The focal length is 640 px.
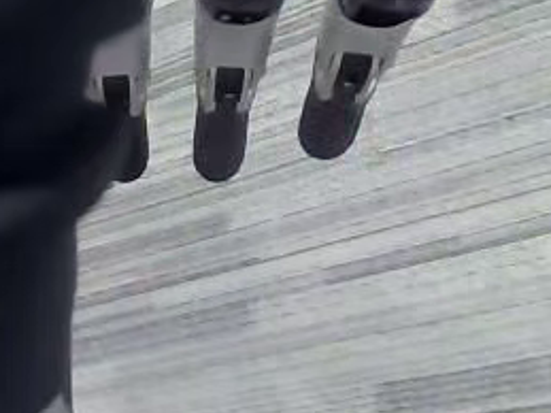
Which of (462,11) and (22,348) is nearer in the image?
(22,348)

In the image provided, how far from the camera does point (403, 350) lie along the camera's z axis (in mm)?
615

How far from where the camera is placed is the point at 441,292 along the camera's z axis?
2.058 ft

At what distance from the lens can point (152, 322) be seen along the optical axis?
26.41 inches

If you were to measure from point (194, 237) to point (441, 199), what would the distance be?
239 millimetres

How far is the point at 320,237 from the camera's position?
666 millimetres

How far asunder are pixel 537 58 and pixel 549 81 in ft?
0.09

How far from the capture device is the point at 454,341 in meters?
0.61

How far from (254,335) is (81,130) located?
60.9 cm

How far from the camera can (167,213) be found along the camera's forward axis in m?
0.71

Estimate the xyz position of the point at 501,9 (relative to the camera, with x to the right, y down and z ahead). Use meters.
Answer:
(0.201, -0.177, 0.713)

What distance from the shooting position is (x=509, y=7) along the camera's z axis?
71.2 cm

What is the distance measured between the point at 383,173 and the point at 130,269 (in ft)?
0.90

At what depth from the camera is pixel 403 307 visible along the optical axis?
0.63m

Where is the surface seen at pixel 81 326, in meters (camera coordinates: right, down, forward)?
(-0.213, 0.131, 0.688)

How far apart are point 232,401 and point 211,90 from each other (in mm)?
520

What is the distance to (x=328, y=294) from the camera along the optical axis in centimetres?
64.4

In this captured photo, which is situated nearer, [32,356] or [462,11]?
[32,356]

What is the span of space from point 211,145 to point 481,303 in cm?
49.9

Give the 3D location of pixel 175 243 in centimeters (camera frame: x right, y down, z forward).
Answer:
(-10.7, 3.8, 69.8)
